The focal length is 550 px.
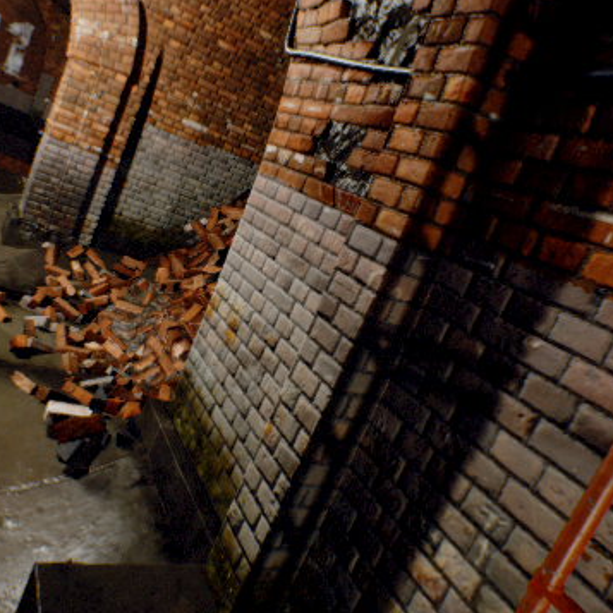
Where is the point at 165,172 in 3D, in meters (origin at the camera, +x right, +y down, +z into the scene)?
(-1.98, -1.88, 7.38)

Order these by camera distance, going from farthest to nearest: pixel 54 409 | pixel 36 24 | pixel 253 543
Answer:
pixel 36 24 > pixel 54 409 > pixel 253 543

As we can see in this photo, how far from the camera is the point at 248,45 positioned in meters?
6.94

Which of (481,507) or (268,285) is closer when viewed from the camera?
(481,507)

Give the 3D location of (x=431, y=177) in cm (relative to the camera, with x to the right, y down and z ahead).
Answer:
(39, -41, 175)

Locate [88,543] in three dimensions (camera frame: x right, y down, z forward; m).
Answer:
(-1.08, 1.16, 2.69)

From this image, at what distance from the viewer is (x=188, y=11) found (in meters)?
6.41

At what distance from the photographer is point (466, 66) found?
167cm

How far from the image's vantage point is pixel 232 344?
298 centimetres

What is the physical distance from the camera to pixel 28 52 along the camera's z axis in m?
17.9

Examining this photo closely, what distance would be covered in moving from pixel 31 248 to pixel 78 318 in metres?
1.48

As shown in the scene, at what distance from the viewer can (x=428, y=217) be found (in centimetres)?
181

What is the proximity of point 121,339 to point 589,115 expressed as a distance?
514 centimetres

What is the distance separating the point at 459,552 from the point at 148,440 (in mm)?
2157

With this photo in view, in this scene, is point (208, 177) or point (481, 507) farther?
point (208, 177)

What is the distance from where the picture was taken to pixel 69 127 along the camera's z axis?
645cm

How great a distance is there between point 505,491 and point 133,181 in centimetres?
670

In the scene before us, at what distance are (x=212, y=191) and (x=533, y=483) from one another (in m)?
6.93

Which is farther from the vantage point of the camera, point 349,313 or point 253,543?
point 253,543

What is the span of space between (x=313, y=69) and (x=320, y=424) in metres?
1.88

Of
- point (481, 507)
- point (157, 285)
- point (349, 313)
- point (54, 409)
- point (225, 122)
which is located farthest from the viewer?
point (225, 122)

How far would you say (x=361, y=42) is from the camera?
2461 millimetres

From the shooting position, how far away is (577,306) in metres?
1.53
